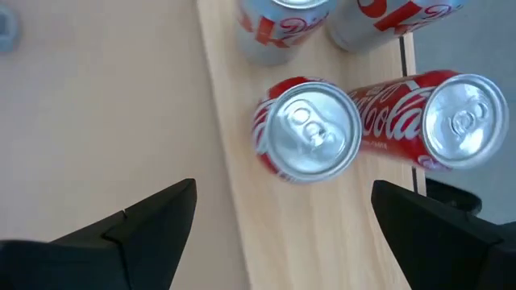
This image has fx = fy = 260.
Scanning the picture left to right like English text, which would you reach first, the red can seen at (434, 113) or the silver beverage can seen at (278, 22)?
the silver beverage can

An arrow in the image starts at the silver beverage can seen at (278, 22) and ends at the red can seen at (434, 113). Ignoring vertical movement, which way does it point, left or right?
right

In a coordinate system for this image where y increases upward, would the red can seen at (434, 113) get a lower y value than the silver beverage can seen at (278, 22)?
yes

